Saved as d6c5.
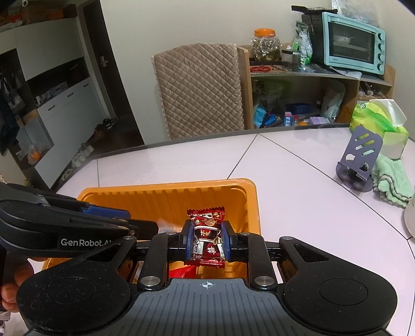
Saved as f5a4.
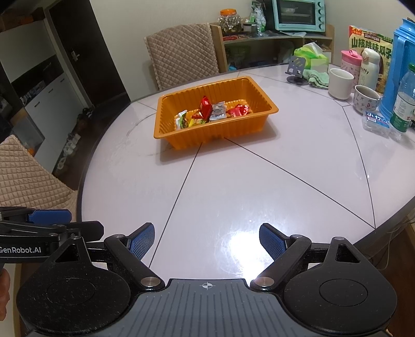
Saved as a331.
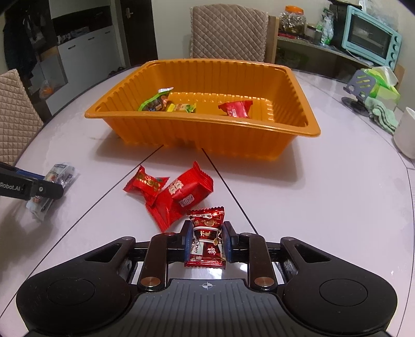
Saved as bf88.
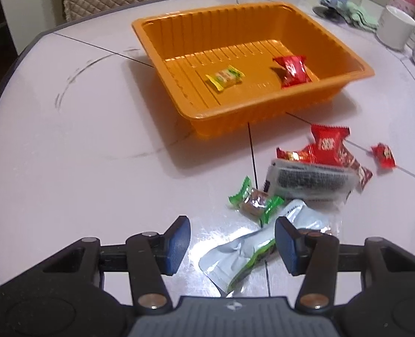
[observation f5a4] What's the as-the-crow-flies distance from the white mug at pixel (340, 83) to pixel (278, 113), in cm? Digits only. 24.8
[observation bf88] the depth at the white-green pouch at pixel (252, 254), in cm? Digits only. 22.0
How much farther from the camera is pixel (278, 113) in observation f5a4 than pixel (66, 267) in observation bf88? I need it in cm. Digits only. 39.8
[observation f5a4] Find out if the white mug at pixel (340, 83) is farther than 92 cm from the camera no
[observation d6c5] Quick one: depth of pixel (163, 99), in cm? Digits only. 94.9
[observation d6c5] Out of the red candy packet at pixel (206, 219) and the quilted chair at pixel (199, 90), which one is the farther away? quilted chair
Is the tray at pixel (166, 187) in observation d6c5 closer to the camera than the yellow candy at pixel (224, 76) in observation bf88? yes
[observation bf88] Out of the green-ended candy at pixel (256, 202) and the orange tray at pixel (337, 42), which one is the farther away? orange tray
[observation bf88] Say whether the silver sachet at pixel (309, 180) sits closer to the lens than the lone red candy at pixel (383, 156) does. yes
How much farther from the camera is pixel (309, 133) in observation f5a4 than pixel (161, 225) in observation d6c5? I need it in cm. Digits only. 13.1
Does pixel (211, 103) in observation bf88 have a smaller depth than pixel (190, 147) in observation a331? no
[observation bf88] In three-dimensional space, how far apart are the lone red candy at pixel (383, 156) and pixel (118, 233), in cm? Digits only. 31.4
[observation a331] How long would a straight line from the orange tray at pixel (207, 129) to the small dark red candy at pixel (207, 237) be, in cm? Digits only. 11.7
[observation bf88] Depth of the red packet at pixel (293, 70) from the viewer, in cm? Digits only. 35.1
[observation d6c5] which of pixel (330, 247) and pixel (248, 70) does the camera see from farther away pixel (248, 70)
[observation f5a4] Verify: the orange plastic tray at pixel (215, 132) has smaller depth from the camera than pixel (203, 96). yes
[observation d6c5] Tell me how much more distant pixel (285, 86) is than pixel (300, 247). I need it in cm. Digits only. 99.4
